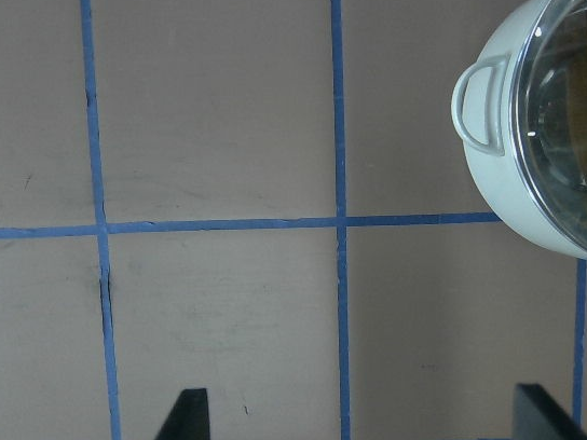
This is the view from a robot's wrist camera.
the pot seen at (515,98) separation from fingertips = 28.0 cm
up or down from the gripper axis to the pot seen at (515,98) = up
